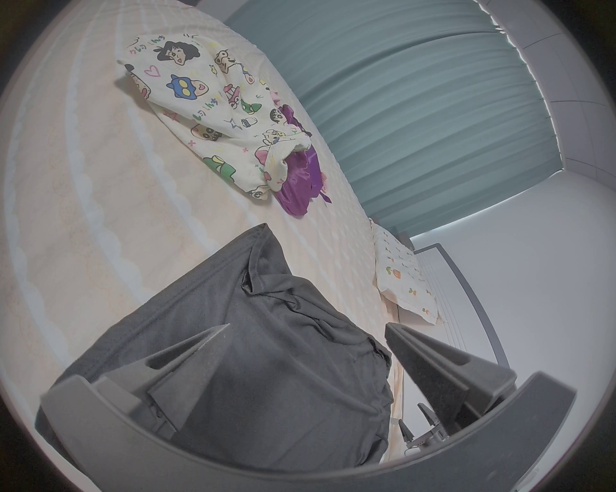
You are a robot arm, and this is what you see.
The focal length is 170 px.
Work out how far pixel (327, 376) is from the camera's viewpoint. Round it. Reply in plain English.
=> About 21 centimeters from the camera.
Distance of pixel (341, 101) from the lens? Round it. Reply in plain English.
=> Its depth is about 110 centimeters.
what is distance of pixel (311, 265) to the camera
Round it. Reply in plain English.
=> 30 centimeters.
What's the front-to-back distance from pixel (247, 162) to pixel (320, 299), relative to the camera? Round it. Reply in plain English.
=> Approximately 5 centimeters.
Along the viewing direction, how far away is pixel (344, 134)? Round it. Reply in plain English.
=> Maybe 123 centimeters.
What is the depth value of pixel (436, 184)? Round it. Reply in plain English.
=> That's 118 centimeters.
